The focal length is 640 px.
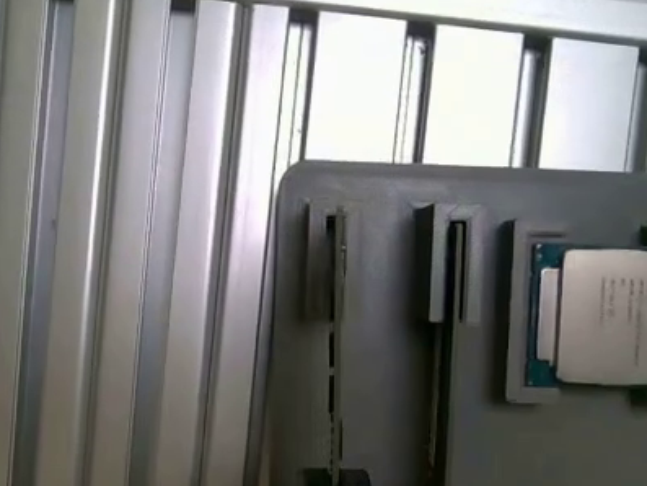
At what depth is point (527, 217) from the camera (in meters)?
0.214

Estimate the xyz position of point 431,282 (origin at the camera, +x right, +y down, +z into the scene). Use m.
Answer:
(0.031, 0.012, 0.191)

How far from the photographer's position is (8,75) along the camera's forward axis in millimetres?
211

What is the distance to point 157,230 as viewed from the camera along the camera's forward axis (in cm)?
21.5

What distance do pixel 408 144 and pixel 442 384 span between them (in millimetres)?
81

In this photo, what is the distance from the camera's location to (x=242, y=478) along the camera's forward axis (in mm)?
210

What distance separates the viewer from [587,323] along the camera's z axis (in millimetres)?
200

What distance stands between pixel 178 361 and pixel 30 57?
11.2 cm

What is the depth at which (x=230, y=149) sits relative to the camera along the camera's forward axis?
0.714 ft

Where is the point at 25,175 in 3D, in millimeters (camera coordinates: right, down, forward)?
(-99, -23, 210)

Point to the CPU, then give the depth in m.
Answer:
(613, 317), 0.201 m

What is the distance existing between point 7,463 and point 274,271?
111 mm

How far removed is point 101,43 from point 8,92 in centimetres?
3.5

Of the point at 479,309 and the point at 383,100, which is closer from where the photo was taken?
the point at 479,309

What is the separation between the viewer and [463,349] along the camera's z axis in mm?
210

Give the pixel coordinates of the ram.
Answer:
(336, 346)

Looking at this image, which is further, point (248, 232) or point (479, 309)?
point (248, 232)

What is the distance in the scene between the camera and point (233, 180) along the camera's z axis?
216 millimetres
